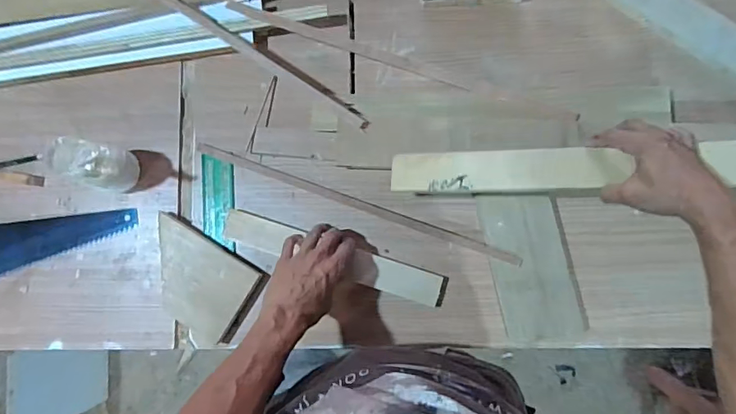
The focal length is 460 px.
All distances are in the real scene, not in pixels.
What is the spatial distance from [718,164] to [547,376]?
3.283 feet

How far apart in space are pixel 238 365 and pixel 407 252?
29.2cm

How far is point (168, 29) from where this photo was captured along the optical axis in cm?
67.4

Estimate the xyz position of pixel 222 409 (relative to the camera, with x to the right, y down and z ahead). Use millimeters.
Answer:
(-125, 174, 398)

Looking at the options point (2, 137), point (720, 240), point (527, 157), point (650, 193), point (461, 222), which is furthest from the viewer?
point (2, 137)

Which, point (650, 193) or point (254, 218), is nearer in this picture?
point (650, 193)

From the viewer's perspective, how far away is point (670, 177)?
1.494 feet

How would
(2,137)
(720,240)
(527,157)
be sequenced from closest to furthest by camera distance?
(720,240) < (527,157) < (2,137)

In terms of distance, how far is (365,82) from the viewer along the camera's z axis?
687 mm

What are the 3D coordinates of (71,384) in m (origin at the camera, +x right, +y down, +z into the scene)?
(-0.791, 0.476, 1.241)

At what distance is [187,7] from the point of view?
2.180ft

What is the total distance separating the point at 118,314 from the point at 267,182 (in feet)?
0.956

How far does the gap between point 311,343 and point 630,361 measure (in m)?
1.003

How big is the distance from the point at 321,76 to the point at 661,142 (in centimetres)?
44.5

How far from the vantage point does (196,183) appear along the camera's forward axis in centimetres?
68.9

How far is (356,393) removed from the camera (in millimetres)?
394

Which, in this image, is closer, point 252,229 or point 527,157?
point 527,157

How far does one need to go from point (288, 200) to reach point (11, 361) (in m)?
0.876

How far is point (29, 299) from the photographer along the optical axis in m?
0.687

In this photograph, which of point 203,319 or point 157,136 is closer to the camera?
point 203,319

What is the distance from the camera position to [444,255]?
25.92 inches

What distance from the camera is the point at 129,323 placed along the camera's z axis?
2.221 ft

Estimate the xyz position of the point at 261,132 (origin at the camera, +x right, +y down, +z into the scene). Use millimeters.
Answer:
(-157, -109, 684)
